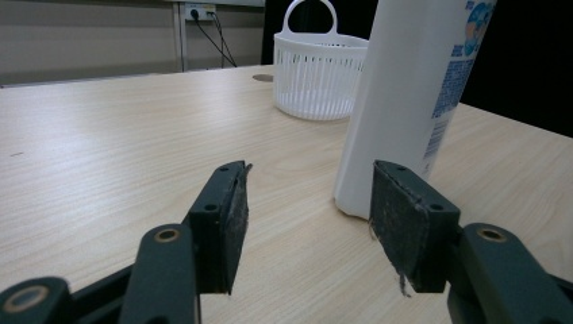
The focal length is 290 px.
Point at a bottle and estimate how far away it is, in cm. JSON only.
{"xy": [426, 35], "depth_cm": 15.2}
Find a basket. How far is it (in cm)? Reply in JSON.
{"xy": [319, 58], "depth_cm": 34.1}
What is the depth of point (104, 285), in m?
0.062
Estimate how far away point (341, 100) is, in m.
0.376
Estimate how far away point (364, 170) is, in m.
0.202
